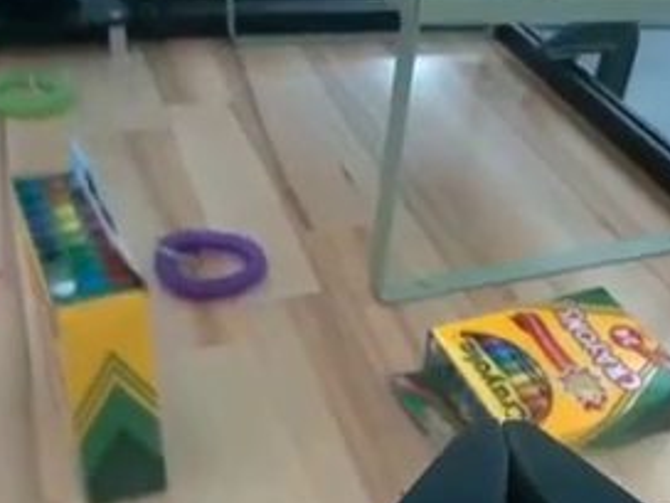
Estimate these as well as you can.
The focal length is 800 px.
Operator: Which of the two, the purple coil at (x=188, y=242) or the box at (x=560, y=366), is further from the camera?
Robot: Farther: the purple coil
Operator: How far apart are the purple coil at (x=188, y=242) and the box at (x=560, y=366) in real space, point to point? (in cm)
Robot: Around 19.6 centimeters.
Operator: narrower than 7 centimeters, the purple coil at (x=188, y=242)? True or false?
Robot: true
